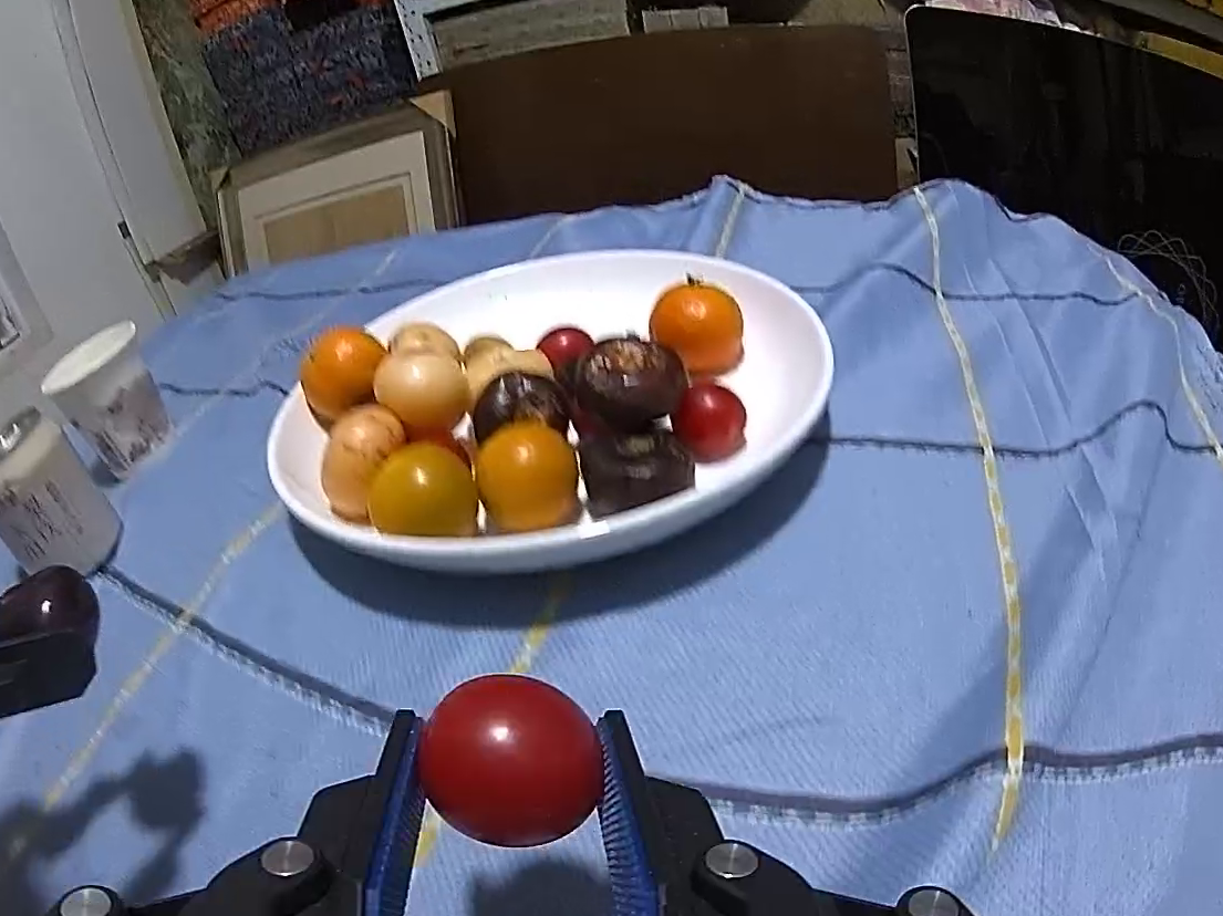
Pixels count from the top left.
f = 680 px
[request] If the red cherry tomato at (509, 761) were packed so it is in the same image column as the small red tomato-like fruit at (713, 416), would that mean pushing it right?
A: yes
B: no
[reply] A
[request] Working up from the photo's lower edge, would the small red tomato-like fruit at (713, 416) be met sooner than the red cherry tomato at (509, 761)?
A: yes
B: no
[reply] B
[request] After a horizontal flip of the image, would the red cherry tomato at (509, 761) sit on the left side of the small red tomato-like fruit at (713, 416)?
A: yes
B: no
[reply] B
